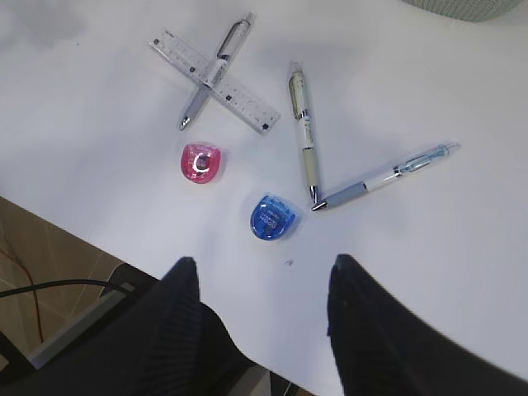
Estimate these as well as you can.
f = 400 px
How much jaw opening does the blue pencil sharpener at (272, 216) require? 3.6 centimetres
distance camera the ruler at (178, 53) 43.8 centimetres
Confirm or deny: the pink sharpener at (200, 157) is wider than 2 centimetres. yes
Along the viewing direction, how far away is the pink sharpener at (200, 157)? 40.7 centimetres
How much is the distance from the ruler at (178, 53) to the blue pencil sharpener at (272, 216)? 20.6 centimetres
